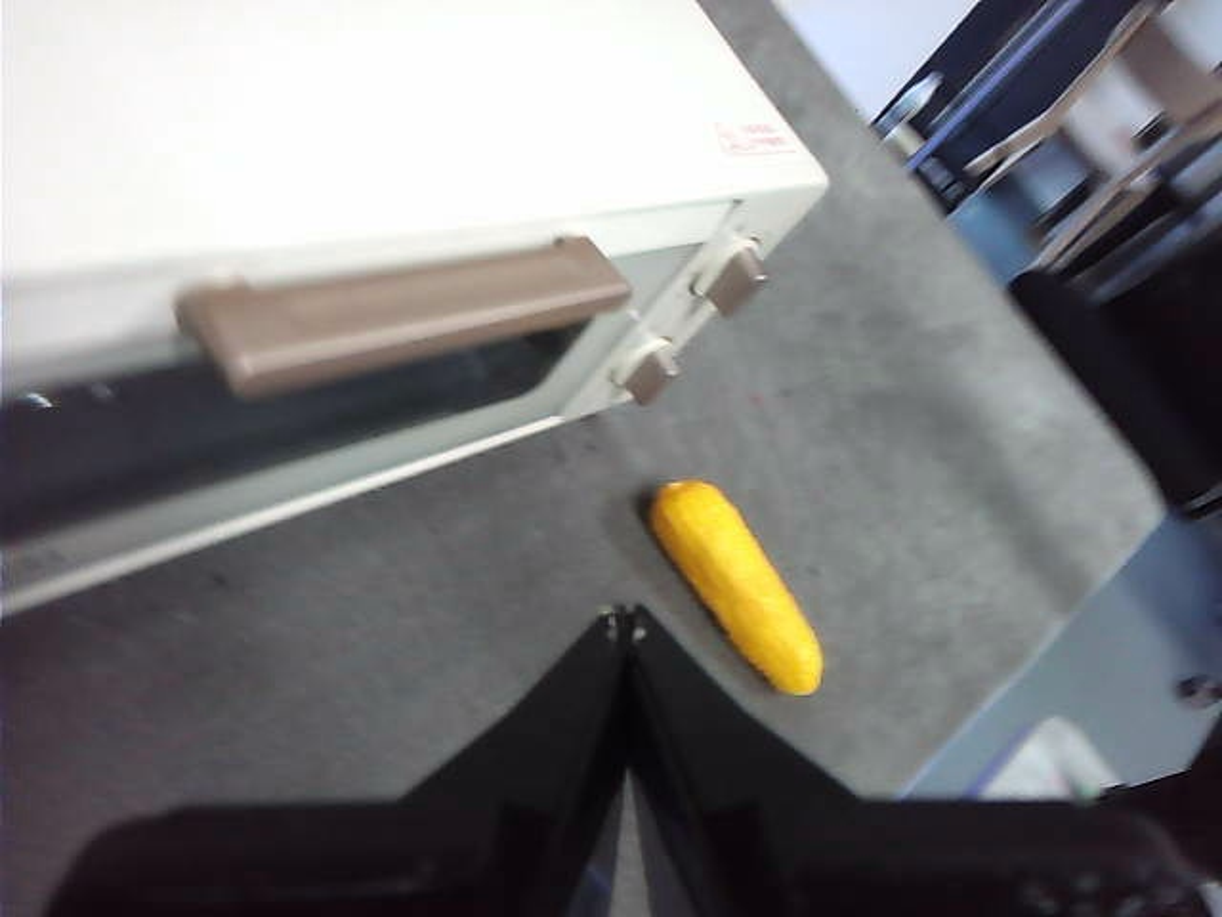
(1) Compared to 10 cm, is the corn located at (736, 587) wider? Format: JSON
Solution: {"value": false}
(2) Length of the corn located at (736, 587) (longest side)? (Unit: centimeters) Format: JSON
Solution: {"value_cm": 14.2}
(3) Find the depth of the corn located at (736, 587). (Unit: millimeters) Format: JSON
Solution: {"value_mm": 472}
